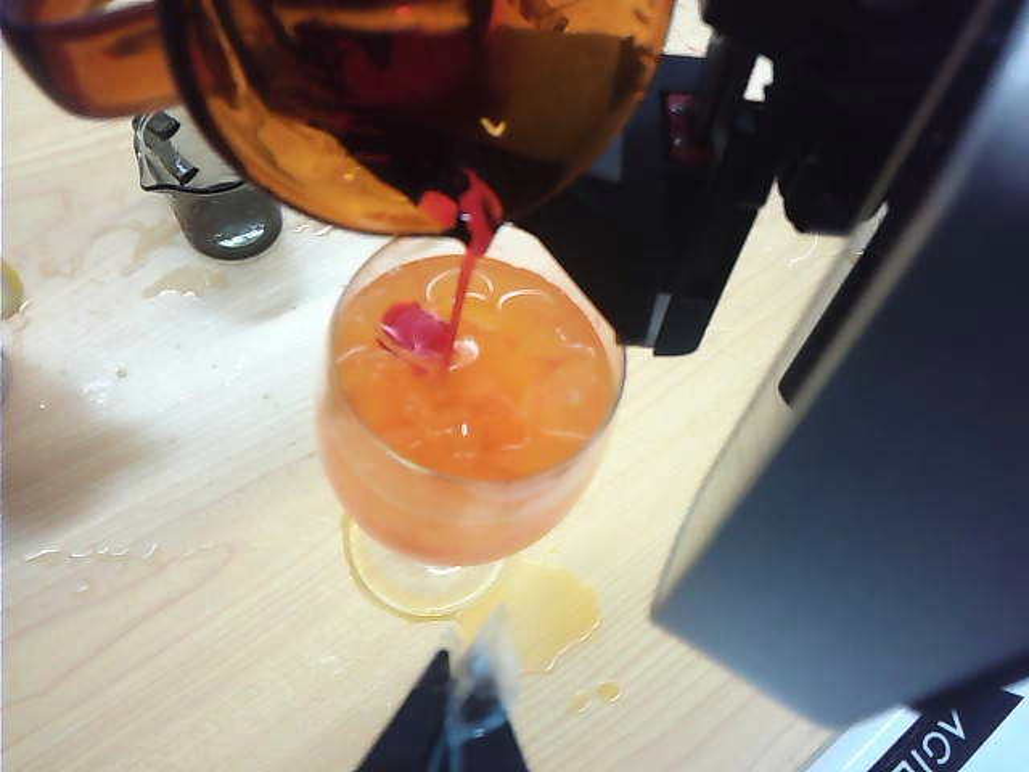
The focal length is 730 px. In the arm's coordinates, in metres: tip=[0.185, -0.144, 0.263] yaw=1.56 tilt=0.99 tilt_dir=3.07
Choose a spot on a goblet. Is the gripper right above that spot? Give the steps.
Goblet: pixel (467, 418)
Going straight down, the gripper lands at: (440, 740)
Offset right in the image ≈ -0.001 m
Offset up in the image ≈ 0.058 m
Image right, in the arm's axes = (cos(yaw), sin(yaw)) = (cos(1.56), sin(1.56)) = (0.011, 1.000)
Image up, in the arm's axes = (-sin(yaw), cos(yaw)) = (-1.000, 0.011)
Move = offset right · image right + offset up · image up = -0.001 · (0.011, 1.000) + 0.058 · (-1.000, 0.011) = (-0.058, 0.000) m
Goal = tip + move = (0.185, -0.144) + (-0.058, 0.000) = (0.127, -0.144) m
Distance to move = √((-0.058)² + 0.000²) = 0.058 m
Lined up (within 0.02 m)? 0.058 ≥ 0.02, so no
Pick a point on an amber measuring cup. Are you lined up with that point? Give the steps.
Amber measuring cup: pixel (402, 97)
Going straight down, the gripper lands at: (440, 740)
Offset right in the image ≈ -0.014 m
Offset up in the image ≈ 0.074 m
Image right, in the arm's axes = (cos(yaw), sin(yaw)) = (cos(1.56), sin(1.56)) = (0.011, 1.000)
Image up, in the arm's axes = (-sin(yaw), cos(yaw)) = (-1.000, 0.011)
Move = offset right · image right + offset up · image up = -0.014 · (0.011, 1.000) + 0.074 · (-1.000, 0.011) = (-0.074, -0.013) m
Goal = tip + move = (0.185, -0.144) + (-0.074, -0.013) = (0.111, -0.157) m
Distance to move = √((-0.074)² + (-0.013)²) = 0.075 m
Lined up (within 0.02 m)? 0.075 ≥ 0.02, so no
